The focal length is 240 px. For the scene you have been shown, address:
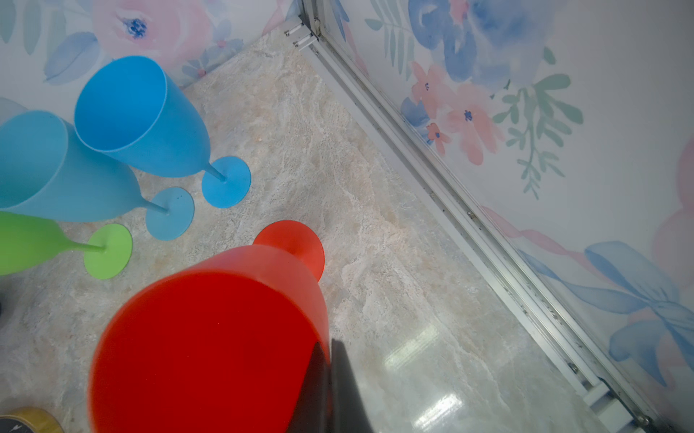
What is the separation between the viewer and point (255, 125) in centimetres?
37.3

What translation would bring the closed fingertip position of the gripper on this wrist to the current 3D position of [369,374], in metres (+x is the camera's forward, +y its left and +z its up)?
(0.185, -0.049, -0.121)

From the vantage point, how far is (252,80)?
1.289 ft

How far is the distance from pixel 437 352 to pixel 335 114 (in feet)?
1.06

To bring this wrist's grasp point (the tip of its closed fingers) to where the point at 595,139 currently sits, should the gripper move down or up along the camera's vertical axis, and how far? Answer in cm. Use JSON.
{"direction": "up", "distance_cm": 10.5}

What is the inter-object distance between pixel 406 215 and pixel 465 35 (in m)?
0.18

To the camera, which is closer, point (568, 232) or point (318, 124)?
point (568, 232)

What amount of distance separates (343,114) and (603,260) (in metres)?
0.33

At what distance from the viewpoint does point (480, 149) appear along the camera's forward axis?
292 millimetres

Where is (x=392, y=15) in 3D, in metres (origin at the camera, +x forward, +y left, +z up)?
(0.297, -0.078, 0.231)

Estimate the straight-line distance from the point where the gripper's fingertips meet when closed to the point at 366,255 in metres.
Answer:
0.22

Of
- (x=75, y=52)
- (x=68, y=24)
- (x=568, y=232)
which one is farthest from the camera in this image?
(x=75, y=52)

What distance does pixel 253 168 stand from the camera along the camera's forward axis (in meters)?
0.36

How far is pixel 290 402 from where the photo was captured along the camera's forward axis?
111mm

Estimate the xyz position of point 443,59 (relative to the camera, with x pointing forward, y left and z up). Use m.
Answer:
(0.267, -0.127, 0.162)

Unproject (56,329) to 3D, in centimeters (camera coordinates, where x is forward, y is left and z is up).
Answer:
(33.3, 37.4, -14.6)

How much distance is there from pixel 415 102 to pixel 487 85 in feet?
0.41

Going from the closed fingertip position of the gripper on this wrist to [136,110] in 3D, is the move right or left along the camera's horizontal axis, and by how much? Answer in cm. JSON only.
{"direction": "left", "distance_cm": 18.6}

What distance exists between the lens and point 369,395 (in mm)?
275

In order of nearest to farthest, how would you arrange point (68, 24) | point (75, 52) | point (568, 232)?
point (568, 232), point (68, 24), point (75, 52)

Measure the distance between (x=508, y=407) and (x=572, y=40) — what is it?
12.48 inches

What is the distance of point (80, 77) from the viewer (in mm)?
340

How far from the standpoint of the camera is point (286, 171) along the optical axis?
1.149 feet

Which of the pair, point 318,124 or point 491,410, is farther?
point 318,124

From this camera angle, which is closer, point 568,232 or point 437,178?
point 568,232

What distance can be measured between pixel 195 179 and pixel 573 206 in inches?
17.76

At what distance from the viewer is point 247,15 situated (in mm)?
401
